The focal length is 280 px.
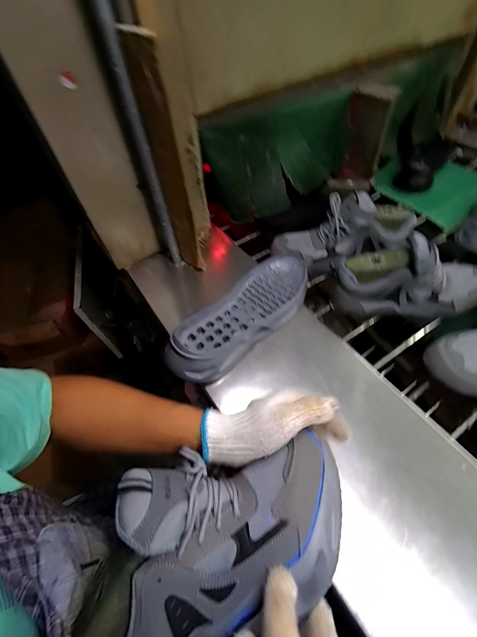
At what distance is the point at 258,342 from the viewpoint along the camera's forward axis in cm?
49.1

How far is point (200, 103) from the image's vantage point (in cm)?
53.6

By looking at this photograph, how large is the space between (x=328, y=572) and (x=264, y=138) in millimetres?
708

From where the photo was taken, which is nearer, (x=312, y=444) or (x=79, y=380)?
(x=312, y=444)

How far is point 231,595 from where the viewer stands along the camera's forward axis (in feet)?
0.784

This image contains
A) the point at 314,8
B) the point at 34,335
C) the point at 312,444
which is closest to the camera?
the point at 312,444

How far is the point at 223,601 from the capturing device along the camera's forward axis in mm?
238

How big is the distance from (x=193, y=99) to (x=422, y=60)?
0.596 meters

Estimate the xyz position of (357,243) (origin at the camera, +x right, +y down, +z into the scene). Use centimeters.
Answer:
(24.2, -15.2, 57.3)

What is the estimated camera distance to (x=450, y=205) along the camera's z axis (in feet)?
2.416

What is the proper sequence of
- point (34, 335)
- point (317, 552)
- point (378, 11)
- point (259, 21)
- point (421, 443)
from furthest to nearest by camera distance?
point (34, 335)
point (378, 11)
point (259, 21)
point (421, 443)
point (317, 552)

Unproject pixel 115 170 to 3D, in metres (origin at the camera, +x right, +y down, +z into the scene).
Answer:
(-0.244, -0.293, 0.560)

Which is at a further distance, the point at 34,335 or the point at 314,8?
the point at 34,335

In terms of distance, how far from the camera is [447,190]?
77.6 cm

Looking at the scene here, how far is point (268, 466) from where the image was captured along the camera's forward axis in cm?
29.2

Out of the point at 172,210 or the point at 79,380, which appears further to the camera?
the point at 172,210

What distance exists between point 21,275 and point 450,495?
1.463 meters

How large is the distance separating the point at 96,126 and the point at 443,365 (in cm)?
63.2

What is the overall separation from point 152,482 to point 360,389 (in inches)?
12.56

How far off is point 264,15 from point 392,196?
0.506 m

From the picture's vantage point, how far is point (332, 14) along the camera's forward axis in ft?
2.104

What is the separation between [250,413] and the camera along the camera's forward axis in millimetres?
304

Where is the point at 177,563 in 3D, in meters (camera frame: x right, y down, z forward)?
(-0.052, 0.210, 0.242)
